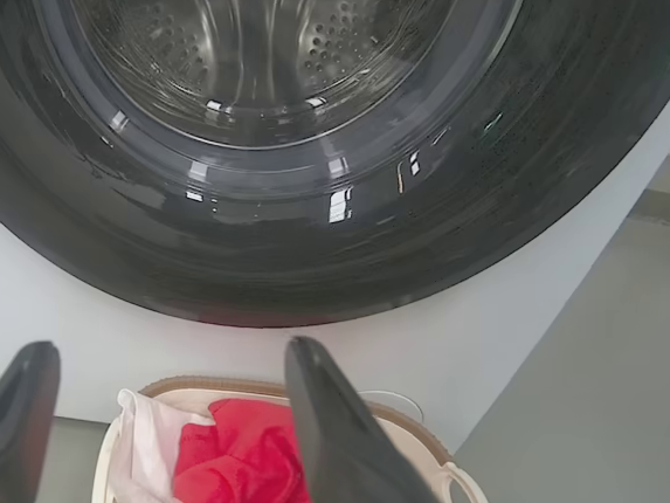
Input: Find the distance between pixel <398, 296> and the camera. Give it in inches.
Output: It's roughly 17.9 in from the lens.
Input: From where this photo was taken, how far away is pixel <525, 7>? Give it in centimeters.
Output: Pixel <525, 7> sits about 38.4 cm away.
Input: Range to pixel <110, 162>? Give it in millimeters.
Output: Pixel <110, 162> sits about 404 mm away.
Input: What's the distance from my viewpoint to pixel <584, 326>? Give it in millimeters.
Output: The camera is 1074 mm from pixel <584, 326>.
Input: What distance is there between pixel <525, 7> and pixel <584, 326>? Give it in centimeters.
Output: Somewhere around 79.9 cm.
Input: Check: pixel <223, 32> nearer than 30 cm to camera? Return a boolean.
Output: False
